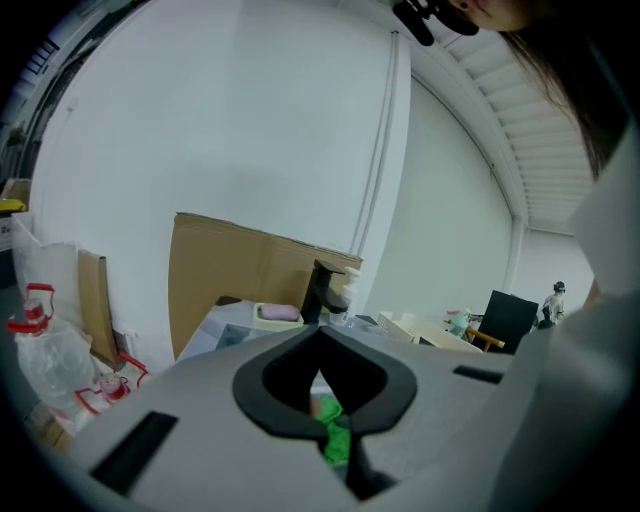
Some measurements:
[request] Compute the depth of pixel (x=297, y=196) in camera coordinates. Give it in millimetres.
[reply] 451 millimetres, roughly.
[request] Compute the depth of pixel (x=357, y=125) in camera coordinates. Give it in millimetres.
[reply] 467 millimetres, roughly.
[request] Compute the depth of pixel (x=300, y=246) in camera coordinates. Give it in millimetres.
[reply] 446 millimetres, roughly.
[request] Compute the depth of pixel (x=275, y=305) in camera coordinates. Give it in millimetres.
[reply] 363 millimetres, roughly.
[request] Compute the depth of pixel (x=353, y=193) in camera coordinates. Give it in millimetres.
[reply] 502 millimetres, roughly.
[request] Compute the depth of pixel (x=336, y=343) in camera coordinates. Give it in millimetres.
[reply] 83 millimetres, roughly.
